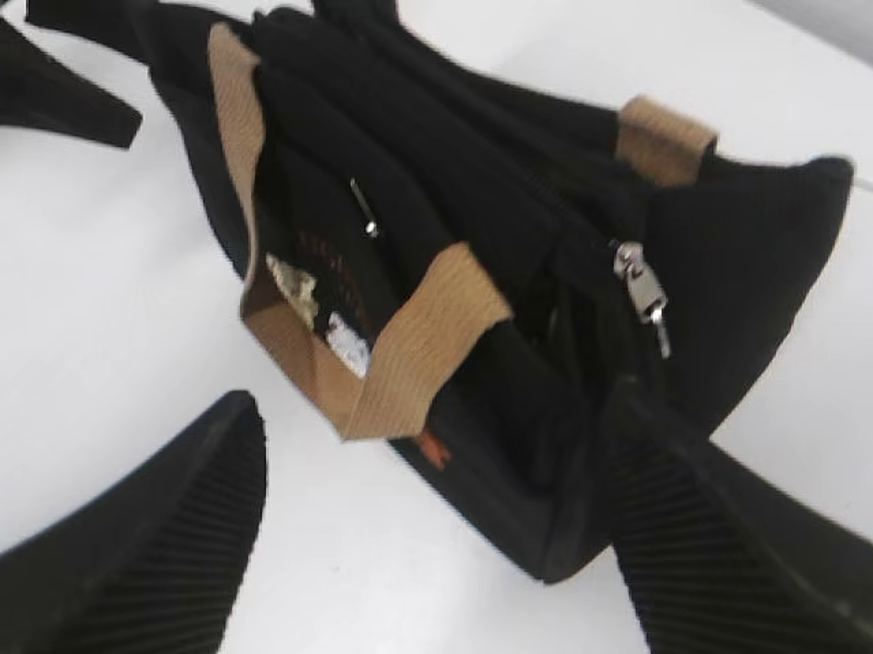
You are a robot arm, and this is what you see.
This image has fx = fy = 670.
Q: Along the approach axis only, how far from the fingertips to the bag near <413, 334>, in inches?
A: Estimated 3.7 in.
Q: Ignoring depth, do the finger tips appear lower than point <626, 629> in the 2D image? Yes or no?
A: No.
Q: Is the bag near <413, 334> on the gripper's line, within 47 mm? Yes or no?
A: yes
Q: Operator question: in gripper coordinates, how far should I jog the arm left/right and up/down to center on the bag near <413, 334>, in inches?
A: It's 0.2 in left and 1.0 in down in the gripper's frame.
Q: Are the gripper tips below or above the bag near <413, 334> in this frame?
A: In the frame, the gripper tips are below the bag near <413, 334>.
